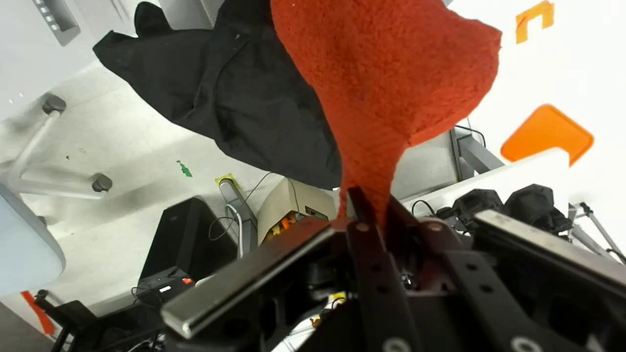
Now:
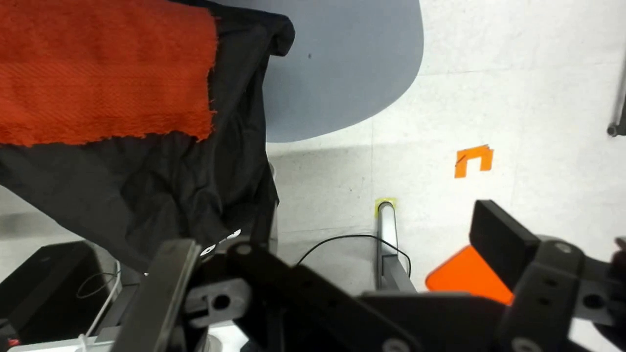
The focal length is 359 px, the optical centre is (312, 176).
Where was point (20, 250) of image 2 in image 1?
[148, 217]
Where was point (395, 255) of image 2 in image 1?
[469, 135]
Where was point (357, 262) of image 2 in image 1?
[434, 151]
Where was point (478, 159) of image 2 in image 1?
[539, 18]
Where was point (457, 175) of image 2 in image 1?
[518, 40]
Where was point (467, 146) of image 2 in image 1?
[525, 9]
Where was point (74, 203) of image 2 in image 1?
[291, 148]
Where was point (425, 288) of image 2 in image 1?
[501, 158]
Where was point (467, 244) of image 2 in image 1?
[541, 104]
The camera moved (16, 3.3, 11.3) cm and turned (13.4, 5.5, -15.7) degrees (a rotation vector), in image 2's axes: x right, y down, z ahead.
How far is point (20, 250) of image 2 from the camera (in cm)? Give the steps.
In image 1: (148, 217)
Lens distortion: small
With the camera's turn undone = (148, 217) rotated by (-13.4, -5.5, 15.7) degrees = (79, 253)
Shift in x = 79 - 20 = 59 px
Pixels from centre = 79 - 312 = -233 px
Depth = (focal length * move right - pixels from centre * move ahead) / shift = (359 * 16 - (-233) * 11.3) / 59 = (5744 - (-2632.9)) / 59 = 8376.9 / 59 = 142.0 cm
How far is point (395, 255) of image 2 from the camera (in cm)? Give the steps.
In image 1: (469, 135)
Lens distortion: small
With the camera's turn undone = (469, 135) rotated by (-13.4, -5.5, 15.7) degrees = (425, 257)
Shift in x = 425 - 395 = 30 px
Pixels from centre = 425 - 312 = 113 px
Depth = (focal length * move right - pixels from centre * move ahead) / shift = (359 * 16 - 113 * 11.3) / 30 = (5744 - 1276.9) / 30 = 4467.1 / 30 = 148.9 cm
